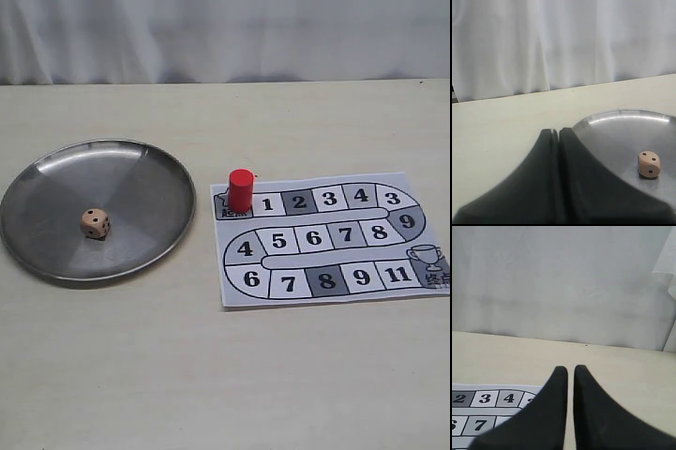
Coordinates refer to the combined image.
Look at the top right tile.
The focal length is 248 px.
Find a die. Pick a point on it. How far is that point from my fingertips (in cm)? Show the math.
Where the fingertips would meet: at (559, 157), depth ≈ 12.0 cm
Die: at (648, 164), depth ≈ 37.1 cm
Ahead = object depth - fingertip depth = 37.1 - 12.0 = 25.1 cm
Right of the fingertips ≈ 13.5 cm
Down from the fingertips ≈ 7.6 cm
Distance = √(ahead² + right² + down²) = √(25.1² + 13.5² + 7.6²) = 29.5 cm
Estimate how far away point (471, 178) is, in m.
0.413
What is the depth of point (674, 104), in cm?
58.1
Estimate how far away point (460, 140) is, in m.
0.514
